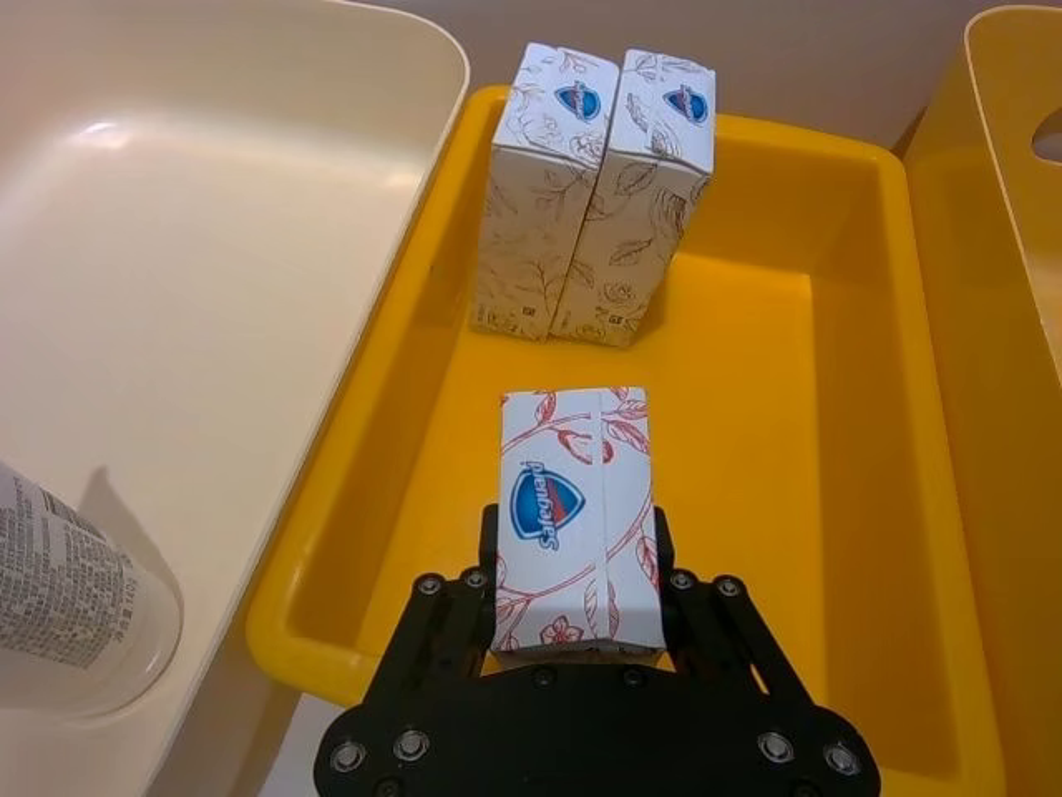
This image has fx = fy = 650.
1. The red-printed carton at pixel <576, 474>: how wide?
Close to 3.4 cm.
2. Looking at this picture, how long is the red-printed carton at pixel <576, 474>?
It's about 5.8 cm long.
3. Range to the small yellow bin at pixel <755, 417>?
It's roughly 27.6 cm from the lens.
